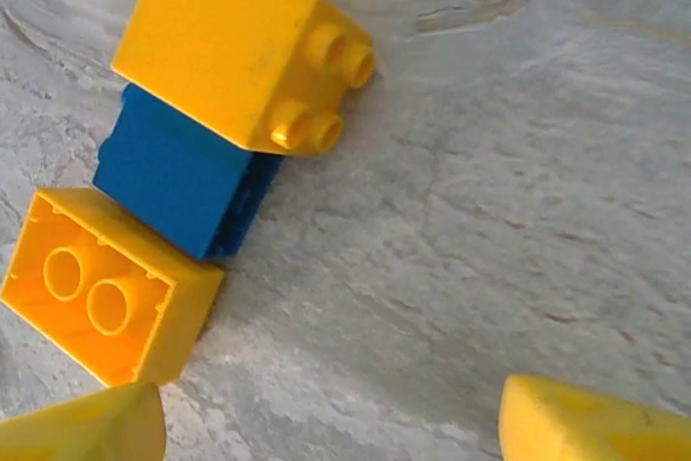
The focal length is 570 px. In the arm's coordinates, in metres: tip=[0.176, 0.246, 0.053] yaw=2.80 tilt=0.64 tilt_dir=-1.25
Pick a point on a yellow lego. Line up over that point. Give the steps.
Yellow lego: at (232, 42)
Where the gripper would land: (401, 356)
Offset right in the picture ≈ -0.021 m
Offset up in the picture ≈ 0.065 m
Picture right, in the arm's axes = (cos(yaw), sin(yaw)) = (cos(2.80), sin(2.80)) = (-0.942, 0.335)
Picture up, in the arm's axes = (-sin(yaw), cos(yaw)) = (-0.335, -0.942)
Move = offset right × picture right + offset up × picture up = -0.021 × (-0.942, 0.335) + 0.065 × (-0.335, -0.942) = (-0.002, -0.068) m
Goal = tip + move = (0.176, 0.246) + (-0.002, -0.068) = (0.174, 0.178) m
Distance to move = √((-0.002)² + (-0.068)²) = 0.068 m
Lined up before moving (within 0.02 m)? 0.068 ≥ 0.02, so no
